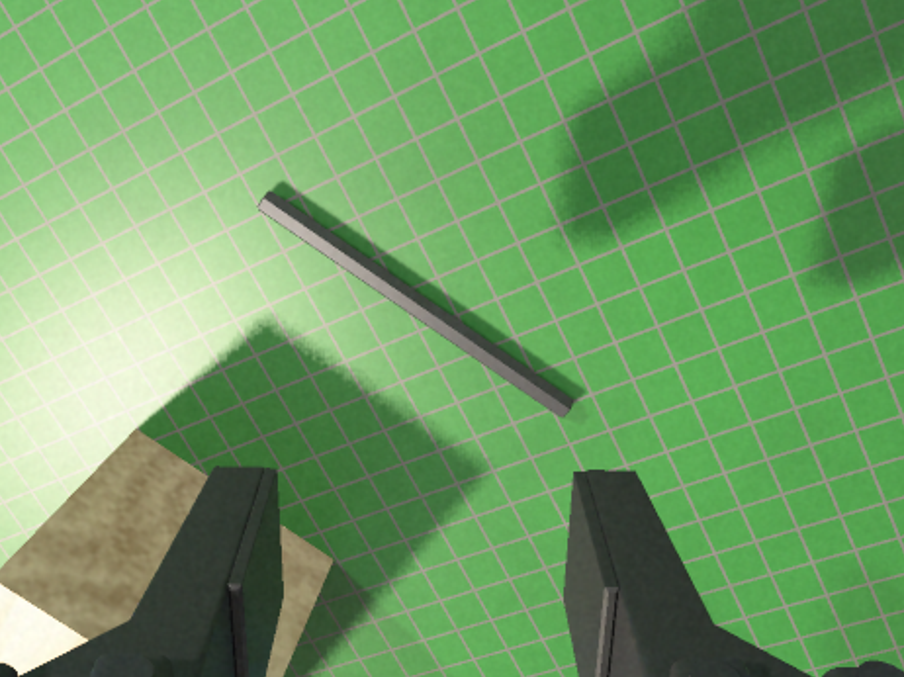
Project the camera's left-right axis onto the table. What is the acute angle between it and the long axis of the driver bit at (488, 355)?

roughly 34°

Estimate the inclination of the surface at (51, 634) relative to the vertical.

roughly 90°

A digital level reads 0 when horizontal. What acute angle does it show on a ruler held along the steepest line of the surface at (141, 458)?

roughly 90°

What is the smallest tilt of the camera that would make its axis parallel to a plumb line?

roughly 25°

